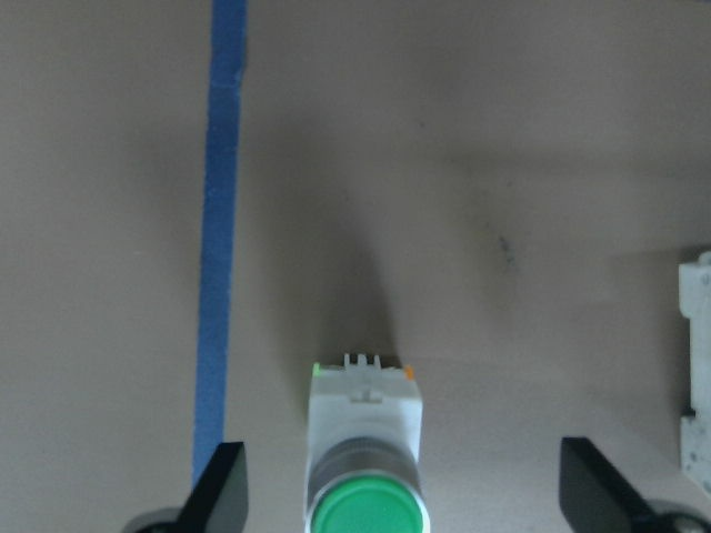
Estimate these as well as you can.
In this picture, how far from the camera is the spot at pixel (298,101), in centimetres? 15.5 cm
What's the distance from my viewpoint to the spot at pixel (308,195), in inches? 6.3 in
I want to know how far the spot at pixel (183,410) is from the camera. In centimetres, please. 16.7 cm
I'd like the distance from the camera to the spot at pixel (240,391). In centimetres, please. 16.7 cm
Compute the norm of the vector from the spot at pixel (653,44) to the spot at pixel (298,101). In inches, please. 4.3 in
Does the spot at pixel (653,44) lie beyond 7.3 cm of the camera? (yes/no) Yes
